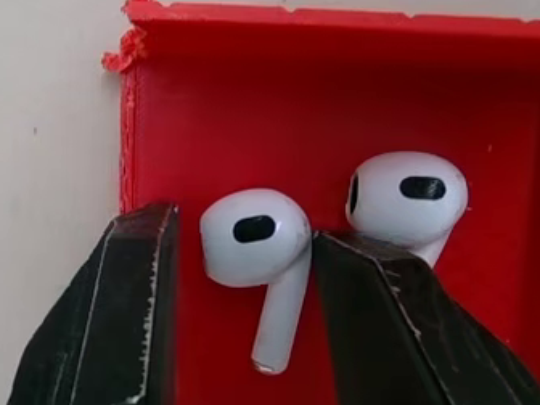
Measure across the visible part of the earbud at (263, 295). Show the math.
Real size: about 3.2 cm
Edge pixels: (250, 191), (273, 372)
Size in the image = sqrt((273 - 250)^2 + (372 - 191)^2) = 182 px
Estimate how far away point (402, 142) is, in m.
0.108
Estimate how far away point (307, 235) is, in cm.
10.1
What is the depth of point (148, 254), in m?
0.076
